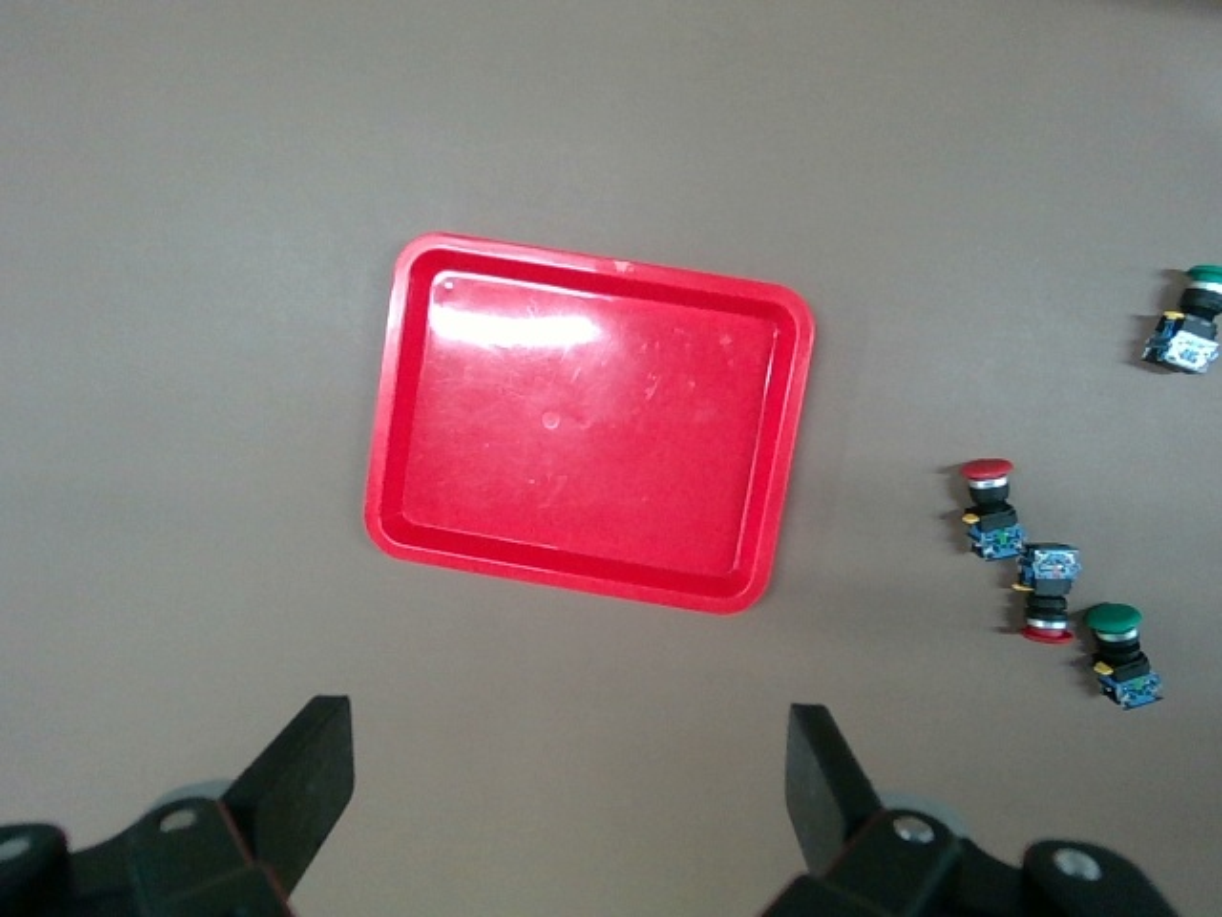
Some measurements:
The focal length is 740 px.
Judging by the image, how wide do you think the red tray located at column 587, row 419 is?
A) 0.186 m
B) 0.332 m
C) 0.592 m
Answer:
B
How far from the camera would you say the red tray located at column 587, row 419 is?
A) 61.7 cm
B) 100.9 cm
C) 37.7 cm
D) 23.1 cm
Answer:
A
